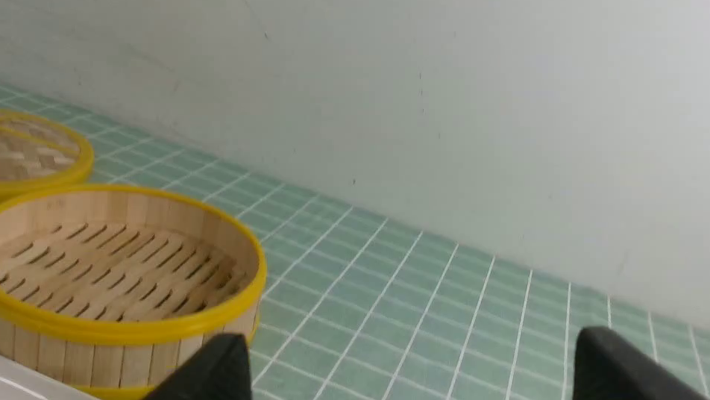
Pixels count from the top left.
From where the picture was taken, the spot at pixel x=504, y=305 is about 736 mm away.
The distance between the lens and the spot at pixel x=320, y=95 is 838 mm.
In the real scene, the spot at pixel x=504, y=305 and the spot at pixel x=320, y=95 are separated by 337 mm, point to point.
